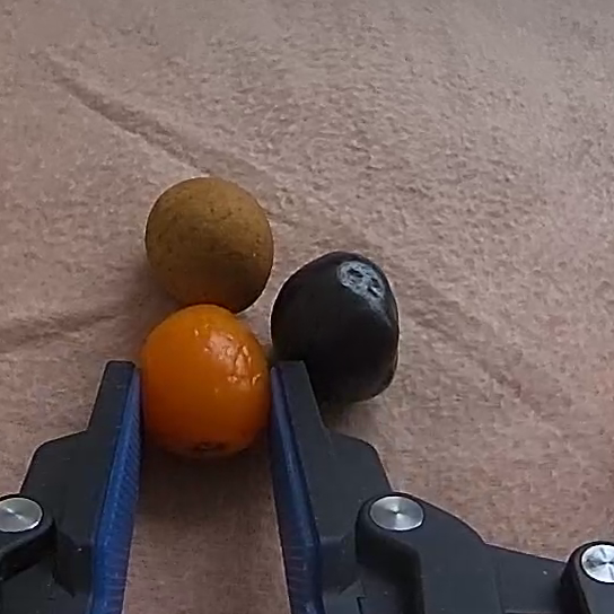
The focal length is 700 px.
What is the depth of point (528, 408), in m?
0.133
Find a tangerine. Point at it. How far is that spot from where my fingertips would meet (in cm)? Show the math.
Where the fingertips would meet: pixel (204, 385), depth ≈ 13.1 cm
Tangerine: pixel (203, 368), depth ≈ 11.1 cm
Forward = object depth - fingertip depth = 11.1 - 13.1 = -2.0 cm
Right of the fingertips ≈ 0.0 cm
Down from the fingertips ≈ -0.8 cm
Straight-line distance = sqrt(forward^2 + right^2 + down^2) = sqrt((-2.0)^2 + 0.0^2 + (-0.8)^2) = 2.2 cm
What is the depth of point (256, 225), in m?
0.132
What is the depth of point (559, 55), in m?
0.218
